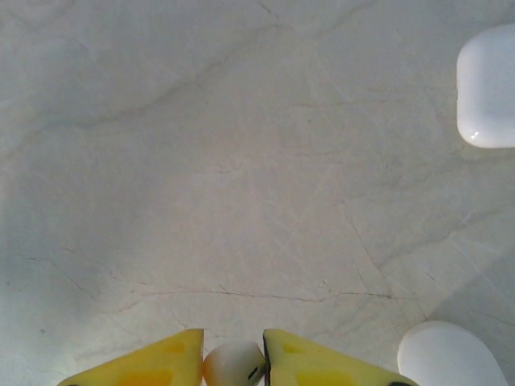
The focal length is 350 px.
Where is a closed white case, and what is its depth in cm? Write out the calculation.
Position in the image: (492, 85)
Edge pixels: (487, 30), (487, 147)
Size in the image = 147 - 30 = 117 px
Actual size ≈ 5.7 cm
Depth = focal length * actual size / size in the image = 350 * 5.7 / 117 = 17.1 cm
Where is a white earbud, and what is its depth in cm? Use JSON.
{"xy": [232, 368], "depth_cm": 8.6}
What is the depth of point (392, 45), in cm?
20.3
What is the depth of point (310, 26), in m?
0.224
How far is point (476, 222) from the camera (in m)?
0.178
